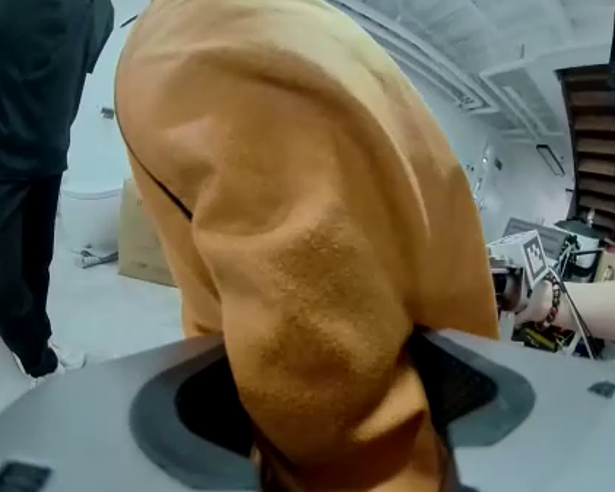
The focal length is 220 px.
[request] How far is the spot at pixel (482, 116) from where the picture was taken?
(A) 1.09 metres
(B) 2.22 metres
(C) 4.54 metres
(D) 0.53 metres
[reply] B
[request] From the camera, how far is the spot at pixel (497, 270)?
(A) 0.48 metres
(B) 0.11 metres
(C) 0.05 metres
(D) 0.23 metres
[reply] D
[request] Would you say the spot at pixel (412, 41) is behind the spot at pixel (493, 196), depth-wise, from the camera's view?
(A) Yes
(B) No
[reply] B
[request] How far apart, point to point, are the spot at pixel (497, 270) and the spot at pixel (513, 191)?
(A) 6.84 metres
(B) 2.77 metres
(C) 1.76 metres
(D) 4.35 metres
[reply] D
[request] Is it the spot at pixel (513, 191) or the spot at pixel (414, 59) that's closer to the camera?
(A) the spot at pixel (414, 59)
(B) the spot at pixel (513, 191)
[reply] A
[request] Does the spot at pixel (503, 301) lie beyond 0.11 metres of the camera?
(A) No
(B) Yes
[reply] B
[request] Using depth, how far is the spot at pixel (493, 196) from the spot at pixel (414, 59)?
(A) 2.47 metres
(B) 5.00 metres
[reply] A
